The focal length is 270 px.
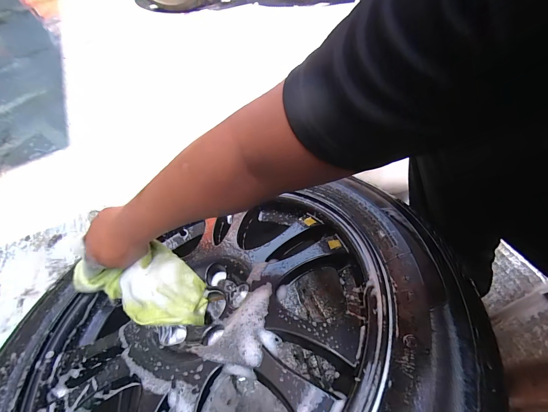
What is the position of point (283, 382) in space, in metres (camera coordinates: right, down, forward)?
(0.010, 0.180, 0.279)

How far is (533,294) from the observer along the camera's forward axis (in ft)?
2.095

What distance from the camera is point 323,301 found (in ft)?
2.188

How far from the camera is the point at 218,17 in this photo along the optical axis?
5.355 feet

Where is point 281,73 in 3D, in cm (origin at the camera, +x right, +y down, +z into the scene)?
(5.4, -91.6, 189.9)

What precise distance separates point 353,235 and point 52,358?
46.1cm

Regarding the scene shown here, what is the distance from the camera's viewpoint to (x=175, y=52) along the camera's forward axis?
179.0 centimetres

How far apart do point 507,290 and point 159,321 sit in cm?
75.5

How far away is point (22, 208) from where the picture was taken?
1072 mm

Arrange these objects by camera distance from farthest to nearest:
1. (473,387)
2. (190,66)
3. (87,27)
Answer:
1. (190,66)
2. (87,27)
3. (473,387)

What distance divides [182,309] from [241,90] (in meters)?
1.892

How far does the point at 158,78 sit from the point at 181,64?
185mm

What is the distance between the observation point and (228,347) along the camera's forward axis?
0.325 m

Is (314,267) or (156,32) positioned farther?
(156,32)

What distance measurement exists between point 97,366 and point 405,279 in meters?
0.421

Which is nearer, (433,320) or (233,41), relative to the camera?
(433,320)

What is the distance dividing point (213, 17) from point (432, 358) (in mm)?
1960

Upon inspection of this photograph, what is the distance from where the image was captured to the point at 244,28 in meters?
1.685

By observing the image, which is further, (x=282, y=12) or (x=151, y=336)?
(x=282, y=12)

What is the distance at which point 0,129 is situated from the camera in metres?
1.129

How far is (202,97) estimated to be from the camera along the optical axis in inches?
78.34

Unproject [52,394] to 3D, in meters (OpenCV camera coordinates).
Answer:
(-0.293, 0.248, 0.363)

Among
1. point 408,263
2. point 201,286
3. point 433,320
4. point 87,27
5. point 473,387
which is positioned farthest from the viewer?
point 87,27
